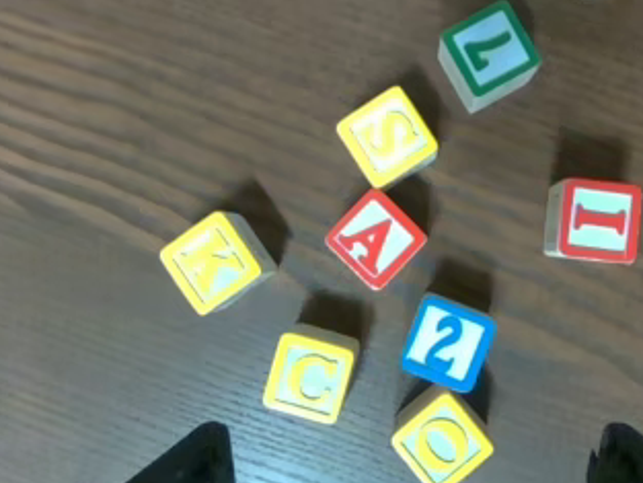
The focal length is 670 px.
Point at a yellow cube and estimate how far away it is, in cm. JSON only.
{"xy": [387, 134], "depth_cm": 25.9}
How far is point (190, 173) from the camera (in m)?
0.289
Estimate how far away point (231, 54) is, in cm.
29.0
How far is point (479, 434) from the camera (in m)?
0.255
